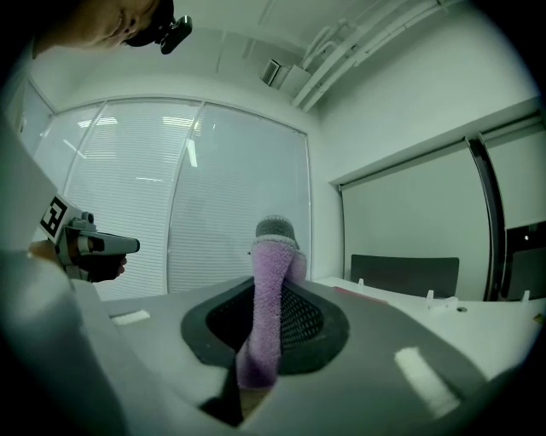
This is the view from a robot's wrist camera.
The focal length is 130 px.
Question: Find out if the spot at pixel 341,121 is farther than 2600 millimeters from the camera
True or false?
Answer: false

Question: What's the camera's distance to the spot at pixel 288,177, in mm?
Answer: 1261 millimeters

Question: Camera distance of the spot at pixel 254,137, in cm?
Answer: 119.2 centimeters

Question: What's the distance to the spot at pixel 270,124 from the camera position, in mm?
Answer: 1299 millimeters

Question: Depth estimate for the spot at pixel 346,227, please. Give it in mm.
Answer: 1334 millimeters

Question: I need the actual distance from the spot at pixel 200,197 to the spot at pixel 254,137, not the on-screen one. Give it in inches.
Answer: 31.5 inches

